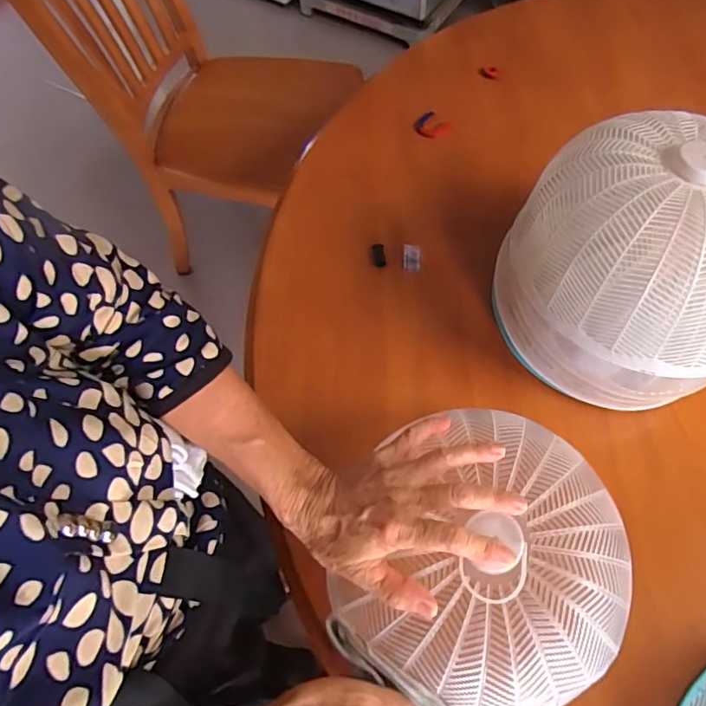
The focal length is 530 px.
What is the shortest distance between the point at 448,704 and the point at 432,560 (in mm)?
89

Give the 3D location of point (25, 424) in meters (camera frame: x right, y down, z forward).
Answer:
(-0.148, 0.032, 0.260)

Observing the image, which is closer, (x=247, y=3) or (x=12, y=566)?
(x=12, y=566)

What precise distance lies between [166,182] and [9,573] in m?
1.064

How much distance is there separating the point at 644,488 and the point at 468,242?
32.0 centimetres

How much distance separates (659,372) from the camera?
413 millimetres

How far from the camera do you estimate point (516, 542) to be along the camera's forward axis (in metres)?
0.363

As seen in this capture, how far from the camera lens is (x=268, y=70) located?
1.262m

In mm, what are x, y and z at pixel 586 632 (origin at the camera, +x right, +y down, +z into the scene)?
(158, 188, 349)

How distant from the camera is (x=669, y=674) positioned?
41.8cm

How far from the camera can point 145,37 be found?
1.130 m

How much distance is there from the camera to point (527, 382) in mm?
527

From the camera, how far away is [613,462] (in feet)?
1.659

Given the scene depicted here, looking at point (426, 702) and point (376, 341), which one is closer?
point (426, 702)

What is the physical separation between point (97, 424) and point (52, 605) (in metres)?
0.090

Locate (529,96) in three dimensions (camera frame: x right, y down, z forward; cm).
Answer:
(25.6, -37.0, 72.8)

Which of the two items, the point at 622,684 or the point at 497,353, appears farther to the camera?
the point at 497,353

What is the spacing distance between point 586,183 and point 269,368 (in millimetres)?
358

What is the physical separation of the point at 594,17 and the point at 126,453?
935mm

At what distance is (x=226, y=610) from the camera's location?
1.396ft

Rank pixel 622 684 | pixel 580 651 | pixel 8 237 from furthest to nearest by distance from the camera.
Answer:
pixel 622 684 → pixel 580 651 → pixel 8 237

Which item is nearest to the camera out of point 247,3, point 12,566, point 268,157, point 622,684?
point 12,566

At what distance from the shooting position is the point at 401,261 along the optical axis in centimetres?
59.2
